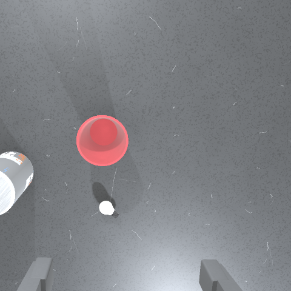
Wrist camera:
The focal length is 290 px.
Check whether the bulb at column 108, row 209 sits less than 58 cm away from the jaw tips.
Yes.

